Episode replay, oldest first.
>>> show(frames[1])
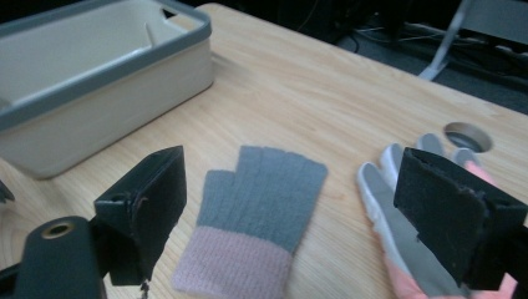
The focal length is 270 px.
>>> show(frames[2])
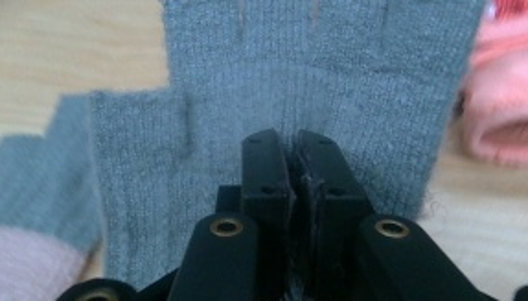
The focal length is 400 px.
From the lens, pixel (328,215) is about 2.9 in away.
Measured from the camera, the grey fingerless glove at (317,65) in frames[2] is 4.5 in away.
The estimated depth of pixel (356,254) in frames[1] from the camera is 8.8 in.
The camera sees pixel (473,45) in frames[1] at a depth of 63.1 in.
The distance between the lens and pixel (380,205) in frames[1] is 8.8 in.
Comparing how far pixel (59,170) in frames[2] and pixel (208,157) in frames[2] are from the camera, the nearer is pixel (208,157) in frames[2].
